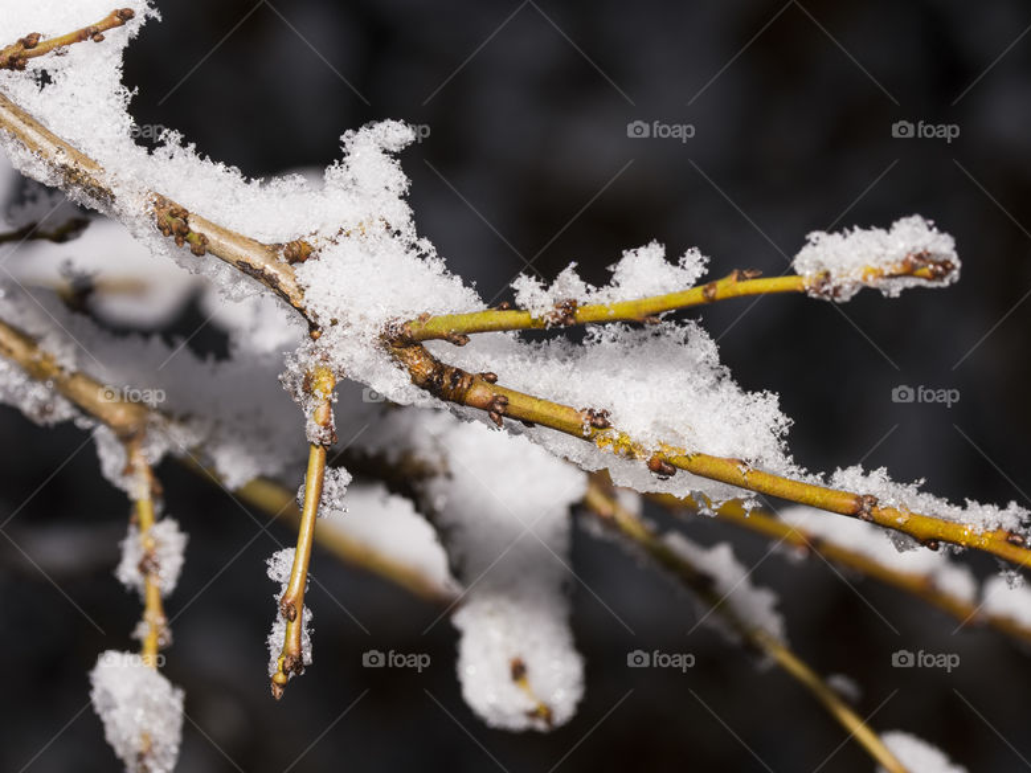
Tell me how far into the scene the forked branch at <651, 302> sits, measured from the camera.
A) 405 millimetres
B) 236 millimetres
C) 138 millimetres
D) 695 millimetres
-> C
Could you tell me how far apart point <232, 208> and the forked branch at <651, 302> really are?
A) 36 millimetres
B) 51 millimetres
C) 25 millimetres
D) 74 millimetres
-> D
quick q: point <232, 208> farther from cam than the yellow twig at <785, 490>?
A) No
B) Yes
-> B
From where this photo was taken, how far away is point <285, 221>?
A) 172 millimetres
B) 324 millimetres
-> A
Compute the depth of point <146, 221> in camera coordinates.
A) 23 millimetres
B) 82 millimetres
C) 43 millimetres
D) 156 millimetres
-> D
